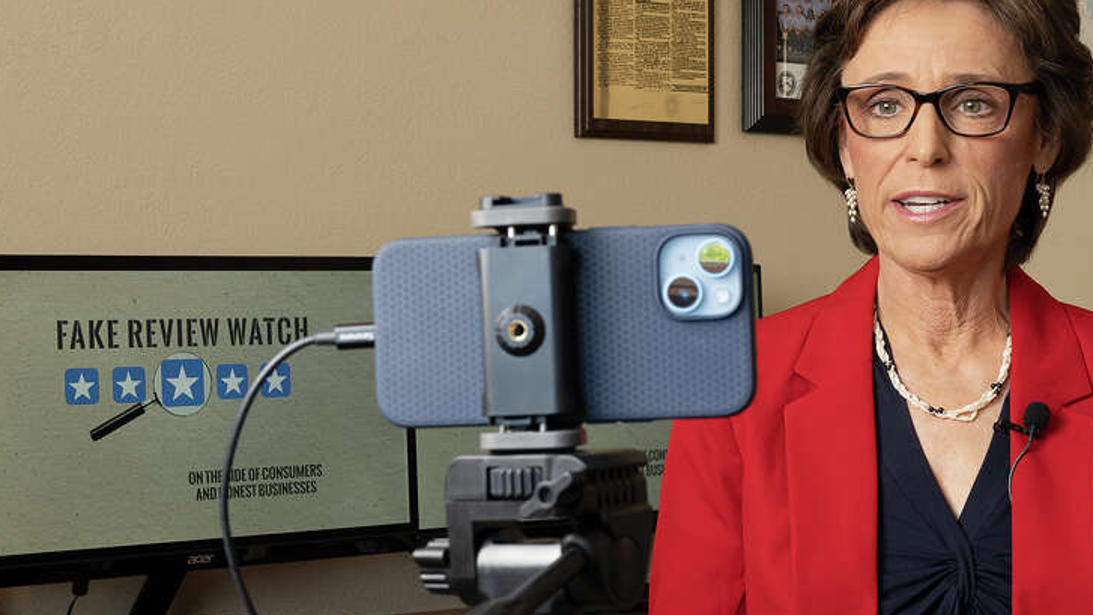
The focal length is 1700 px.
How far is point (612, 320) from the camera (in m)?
0.855
